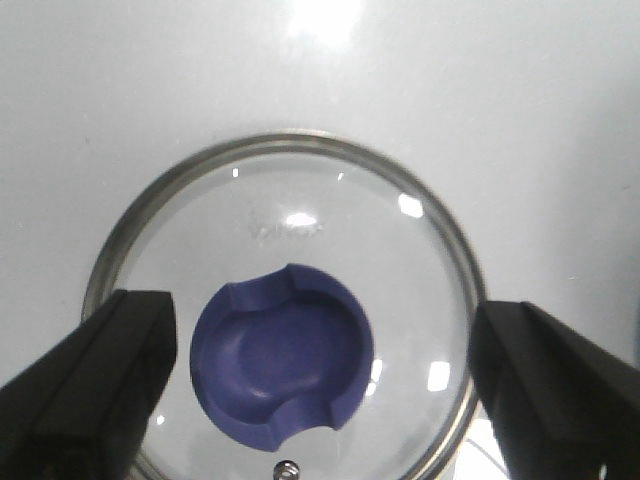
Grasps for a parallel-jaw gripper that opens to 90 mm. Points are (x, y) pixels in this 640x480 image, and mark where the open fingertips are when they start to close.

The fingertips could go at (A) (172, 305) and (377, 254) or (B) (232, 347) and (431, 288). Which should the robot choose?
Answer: A

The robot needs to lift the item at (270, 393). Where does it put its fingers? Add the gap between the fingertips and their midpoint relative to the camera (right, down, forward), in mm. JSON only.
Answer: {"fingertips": [[182, 311], [390, 365]], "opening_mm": 83, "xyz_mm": [-13, 47, 190]}

